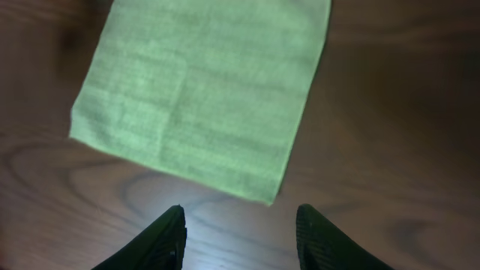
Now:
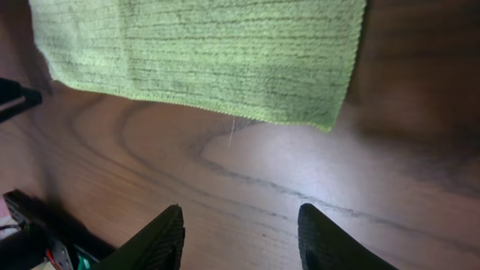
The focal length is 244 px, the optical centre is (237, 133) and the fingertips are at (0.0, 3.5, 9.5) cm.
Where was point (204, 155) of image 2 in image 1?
[194, 212]
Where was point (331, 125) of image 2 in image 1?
[271, 202]
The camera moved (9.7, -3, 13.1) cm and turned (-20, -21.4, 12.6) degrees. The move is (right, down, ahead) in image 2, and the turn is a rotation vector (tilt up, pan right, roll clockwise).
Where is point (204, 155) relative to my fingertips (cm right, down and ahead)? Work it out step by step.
Same point in image 1: (194, 212)
Lens distortion: small
Without the rotation = (194, 212) rotated by (20, 21.4, -12.6) degrees = (295, 121)
Disparity in x = 295 - 204 = 91 px
Pixels from centre = 295 - 237 = 58 px
Depth = (focal length * move right - pixels from centre * move ahead) / disparity = (244 * 9.7 - 58 * 13.1) / 91 = (2366.8 - 759.8) / 91 = 1607 / 91 = 17.7 cm
Right of the camera = (x - centre x) * depth / focal length = (204 - 237) * 17.7 / 244 = -2.4 cm
Down from the camera = (y - centre y) * depth / focal length = (155 - 133) * 17.7 / 244 = 1.6 cm
Offset = (right, down, depth) - fingertips = (-2.4, 1.6, 17.7) - (0.0, 3.5, 9.5) = (-2.4, -1.9, 8.2) cm
Is that point where the fingertips would close? no
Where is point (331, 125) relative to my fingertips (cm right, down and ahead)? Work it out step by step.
Same point in image 1: (271, 202)
Lens distortion: small
Without the rotation = (271, 202) rotated by (20, 21.4, -12.6) degrees = (378, 97)
Disparity in x = 378 - 331 = 47 px
Pixels from centre = 378 - 237 = 141 px
Depth = (focal length * move right - pixels from centre * move ahead) / disparity = (244 * 9.7 - 141 * 13.1) / 47 = (2366.8 - 1847.1) / 47 = 519.7 / 47 = 11.1 cm
Right of the camera = (x - centre x) * depth / focal length = (331 - 237) * 11.1 / 244 = 4.3 cm
Down from the camera = (y - centre y) * depth / focal length = (125 - 133) * 11.1 / 244 = -0.4 cm
Offset = (right, down, depth) - fingertips = (4.3, -0.4, 11.1) - (0.0, 3.5, 9.5) = (4.3, -3.9, 1.6) cm
Is that point where the fingertips would close? no
